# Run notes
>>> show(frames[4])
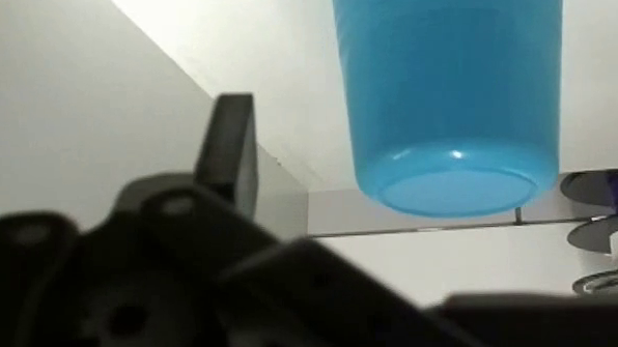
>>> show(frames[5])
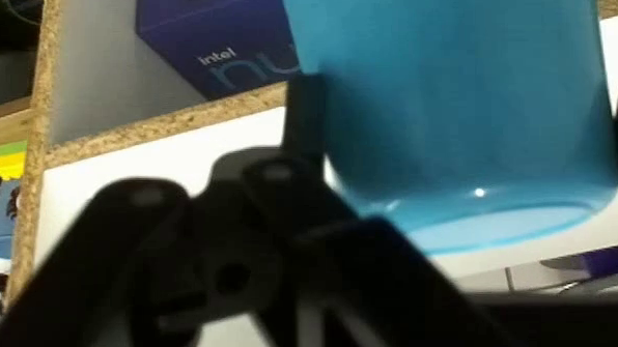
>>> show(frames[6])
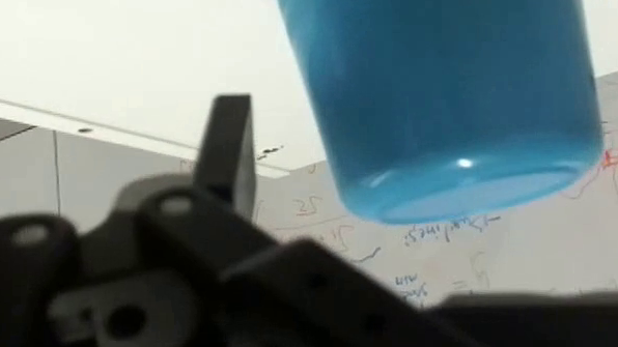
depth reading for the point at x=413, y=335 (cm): 8
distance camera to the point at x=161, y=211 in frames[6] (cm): 11
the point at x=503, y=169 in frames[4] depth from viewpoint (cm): 21
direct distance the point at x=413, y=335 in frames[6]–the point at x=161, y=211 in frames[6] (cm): 4
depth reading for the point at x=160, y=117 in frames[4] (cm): 32
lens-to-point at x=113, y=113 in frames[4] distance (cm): 29
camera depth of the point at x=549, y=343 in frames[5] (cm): 9
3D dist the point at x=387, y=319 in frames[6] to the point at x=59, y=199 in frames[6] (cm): 154
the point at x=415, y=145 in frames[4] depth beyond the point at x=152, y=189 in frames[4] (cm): 9
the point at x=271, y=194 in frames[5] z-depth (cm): 12
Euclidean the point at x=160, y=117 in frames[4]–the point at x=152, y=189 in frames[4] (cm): 21
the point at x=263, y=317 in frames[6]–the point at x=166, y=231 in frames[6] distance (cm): 2
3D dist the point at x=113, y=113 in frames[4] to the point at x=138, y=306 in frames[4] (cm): 20
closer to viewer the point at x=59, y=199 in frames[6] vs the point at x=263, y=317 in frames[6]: point at x=263, y=317 in frames[6]
